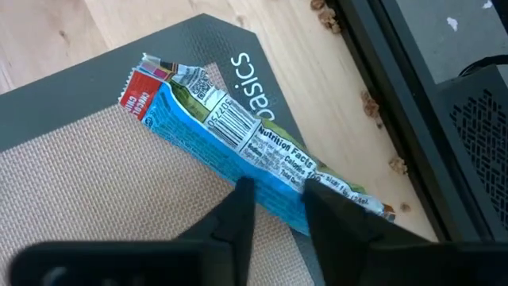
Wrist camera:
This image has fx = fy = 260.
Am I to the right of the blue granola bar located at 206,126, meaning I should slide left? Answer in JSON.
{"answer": true}

